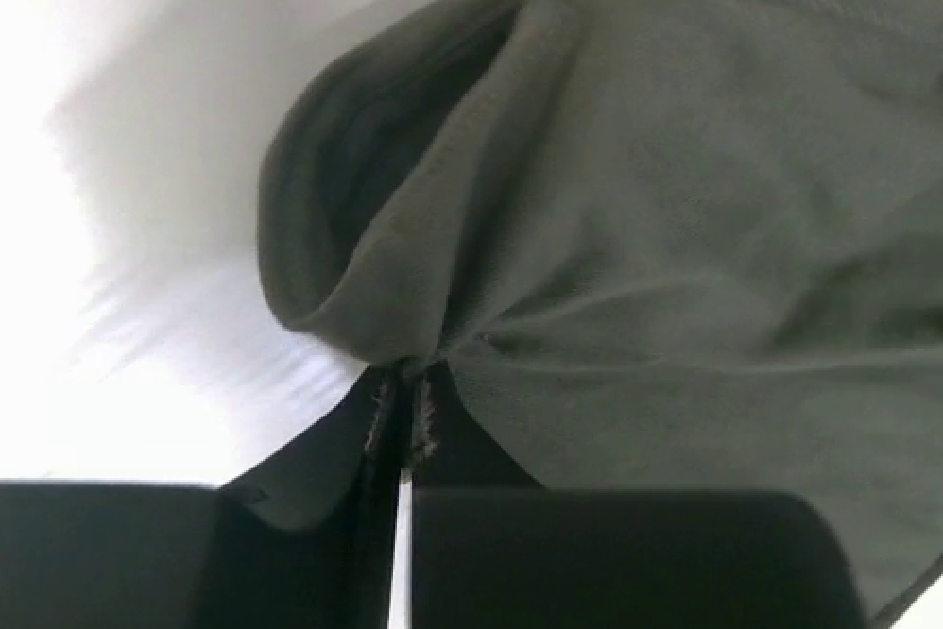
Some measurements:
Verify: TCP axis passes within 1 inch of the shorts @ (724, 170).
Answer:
no
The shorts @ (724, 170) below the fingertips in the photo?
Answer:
no
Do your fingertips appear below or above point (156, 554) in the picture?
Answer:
above
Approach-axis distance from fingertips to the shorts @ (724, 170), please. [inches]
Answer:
1.7 inches
